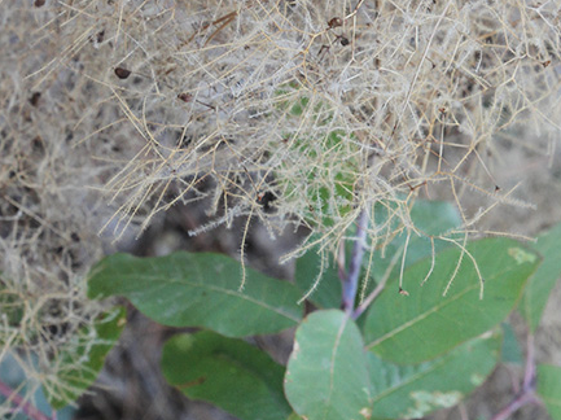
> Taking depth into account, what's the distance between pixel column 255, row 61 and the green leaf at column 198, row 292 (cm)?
6.6 centimetres.
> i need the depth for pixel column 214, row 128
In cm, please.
30.2 centimetres.
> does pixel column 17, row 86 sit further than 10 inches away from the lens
Yes.
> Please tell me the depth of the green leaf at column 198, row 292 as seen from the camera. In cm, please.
33.5 centimetres.
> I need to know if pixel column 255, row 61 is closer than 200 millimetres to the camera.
No.
